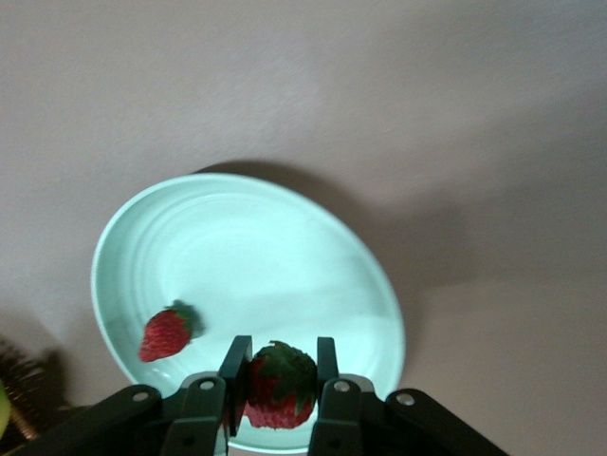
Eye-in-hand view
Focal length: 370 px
Input: Work out how much farther the red strawberry seen at (280, 391) lies from the camera than point (422, 439) does. (Unit: millimetres) Roughly is fine.
Output: 37 mm.
Input: Depth estimate for the pale mint-green plate seen at (266, 257), please. (Unit: millimetres) Roughly is fine.
Output: 224 mm.
Input: Estimate how far from the lens point (344, 77) is. (Unit: millimetres) Roughly is fine.
Output: 180 mm.
